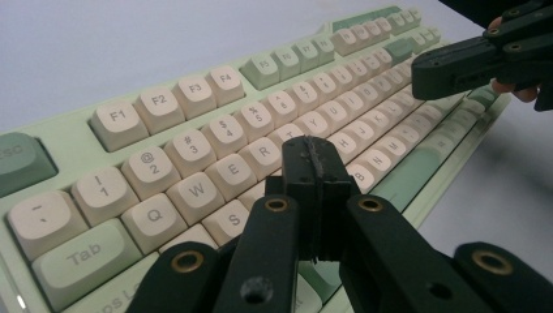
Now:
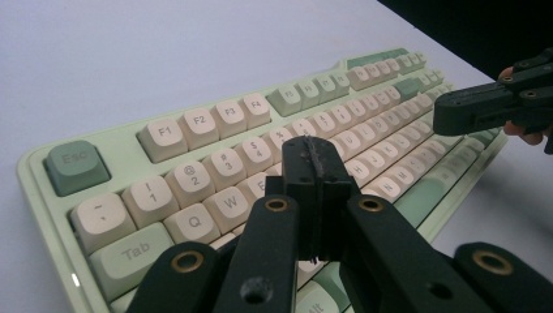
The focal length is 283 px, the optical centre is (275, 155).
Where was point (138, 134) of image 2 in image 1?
[90, 121]
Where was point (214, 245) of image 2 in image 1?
[178, 240]
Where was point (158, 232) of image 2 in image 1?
[111, 231]
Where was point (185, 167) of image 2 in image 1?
[143, 154]
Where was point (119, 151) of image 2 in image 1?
[67, 142]
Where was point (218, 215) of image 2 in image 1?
[182, 206]
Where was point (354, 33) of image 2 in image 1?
out of view
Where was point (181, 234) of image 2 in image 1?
[139, 230]
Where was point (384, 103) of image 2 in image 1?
[373, 68]
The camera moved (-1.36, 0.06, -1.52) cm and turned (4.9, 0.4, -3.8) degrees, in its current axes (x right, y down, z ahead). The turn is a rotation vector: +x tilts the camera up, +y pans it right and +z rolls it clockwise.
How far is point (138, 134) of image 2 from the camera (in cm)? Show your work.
Match in image 1: (90, 121)
Lens distortion: small
Without the rotation = (90, 121) rotated by (-4.9, -0.4, 3.8) degrees = (91, 133)
Parallax in x = 91 - 138 = -47 px
Pixels from centre = 91 - 275 = -184 px
Depth = (focal length × move right - pixels from centre × move ahead) / parallax = (283 × (-1.36) - (-184) × (-1.52)) / (-47) = (-384.88 - 279.68) / (-47) = -664.56 / (-47) = 14.1 cm
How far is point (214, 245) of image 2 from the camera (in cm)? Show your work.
Match in image 1: (178, 240)
Lens distortion: small
Without the rotation = (178, 240) rotated by (-4.9, -0.4, 3.8) degrees = (166, 260)
Parallax in x = 166 - 214 = -48 px
Pixels from centre = 166 - 275 = -109 px
Depth = (focal length × move right - pixels from centre × move ahead) / parallax = (283 × (-1.36) - (-109) × (-1.52)) / (-48) = (-384.88 - 165.68) / (-48) = -550.56 / (-48) = 11.5 cm
